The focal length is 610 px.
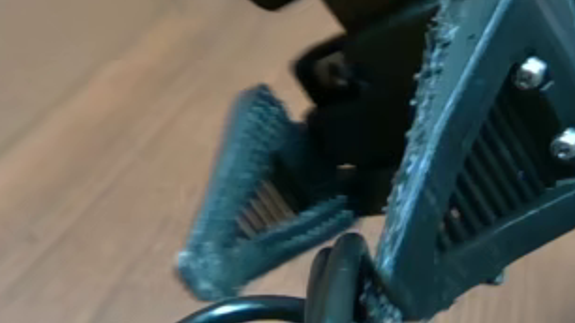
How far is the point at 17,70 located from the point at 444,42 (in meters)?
0.704

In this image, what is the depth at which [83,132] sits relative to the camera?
0.754 meters

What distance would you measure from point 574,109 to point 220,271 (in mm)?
116

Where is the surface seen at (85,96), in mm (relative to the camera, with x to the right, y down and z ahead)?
(-259, -84, 810)

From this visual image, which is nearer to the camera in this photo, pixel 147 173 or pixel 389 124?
pixel 389 124

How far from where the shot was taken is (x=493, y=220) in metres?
0.141

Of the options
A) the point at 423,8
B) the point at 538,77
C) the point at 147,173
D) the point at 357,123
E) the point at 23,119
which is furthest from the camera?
the point at 23,119

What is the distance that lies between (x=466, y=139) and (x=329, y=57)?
0.310 ft

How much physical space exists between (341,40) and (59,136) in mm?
616

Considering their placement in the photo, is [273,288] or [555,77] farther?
[273,288]

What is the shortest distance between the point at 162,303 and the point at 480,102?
0.462 metres

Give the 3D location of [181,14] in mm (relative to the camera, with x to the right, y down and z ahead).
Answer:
(-160, -226, 948)

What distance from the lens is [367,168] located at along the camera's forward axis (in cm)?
22.8

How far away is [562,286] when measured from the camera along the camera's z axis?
0.497m

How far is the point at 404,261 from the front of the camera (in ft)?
0.404

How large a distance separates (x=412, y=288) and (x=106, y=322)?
0.467m

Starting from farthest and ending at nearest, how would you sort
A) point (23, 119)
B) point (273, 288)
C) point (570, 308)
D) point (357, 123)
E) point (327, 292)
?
point (23, 119) → point (273, 288) → point (570, 308) → point (357, 123) → point (327, 292)

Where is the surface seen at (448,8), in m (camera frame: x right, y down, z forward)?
(0.042, -0.040, 0.157)

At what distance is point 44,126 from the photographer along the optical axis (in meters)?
0.771

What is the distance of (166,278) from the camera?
1.857ft

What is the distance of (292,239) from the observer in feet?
0.716

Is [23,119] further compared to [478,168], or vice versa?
[23,119]

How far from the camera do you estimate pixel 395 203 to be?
12.7 cm
